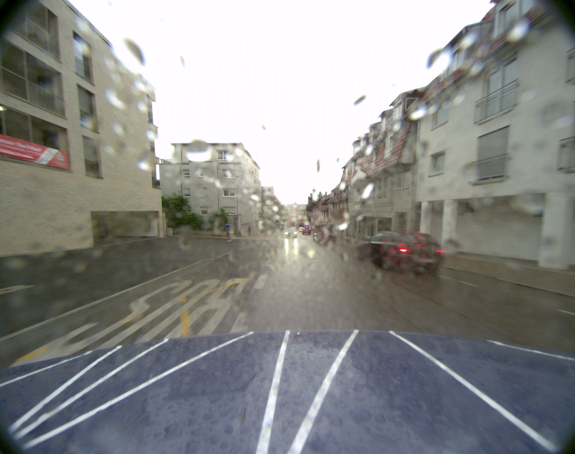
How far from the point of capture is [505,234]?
31.7 ft

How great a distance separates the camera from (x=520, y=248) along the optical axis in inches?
357

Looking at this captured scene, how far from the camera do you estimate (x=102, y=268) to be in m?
7.90

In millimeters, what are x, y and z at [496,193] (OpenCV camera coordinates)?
(8830, -1531, 8565)

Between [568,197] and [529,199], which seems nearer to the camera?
[568,197]

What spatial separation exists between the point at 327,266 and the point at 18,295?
8.75 m

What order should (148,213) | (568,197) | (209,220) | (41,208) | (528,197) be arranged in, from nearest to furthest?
(568,197) → (528,197) → (41,208) → (148,213) → (209,220)

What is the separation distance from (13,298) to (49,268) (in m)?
3.92

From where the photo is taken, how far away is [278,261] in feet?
33.1

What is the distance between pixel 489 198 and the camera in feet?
29.1

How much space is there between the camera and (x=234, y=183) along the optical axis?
97.4ft

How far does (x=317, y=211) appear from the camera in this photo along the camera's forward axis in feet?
237

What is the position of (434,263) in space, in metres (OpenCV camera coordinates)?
(3.89, 0.91, 5.38)

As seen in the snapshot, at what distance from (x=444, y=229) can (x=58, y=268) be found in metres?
17.9

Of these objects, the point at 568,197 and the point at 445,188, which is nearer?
the point at 568,197

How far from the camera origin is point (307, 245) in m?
18.1

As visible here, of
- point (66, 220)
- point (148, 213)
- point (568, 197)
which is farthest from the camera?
point (148, 213)

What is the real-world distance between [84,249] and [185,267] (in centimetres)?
889

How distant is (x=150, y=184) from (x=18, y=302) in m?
16.1

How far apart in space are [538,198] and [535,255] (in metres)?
2.39

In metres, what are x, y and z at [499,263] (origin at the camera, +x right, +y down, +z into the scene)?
(9.28, 1.49, 8.89)

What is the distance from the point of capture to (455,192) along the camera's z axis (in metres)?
10.6

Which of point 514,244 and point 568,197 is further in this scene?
point 514,244
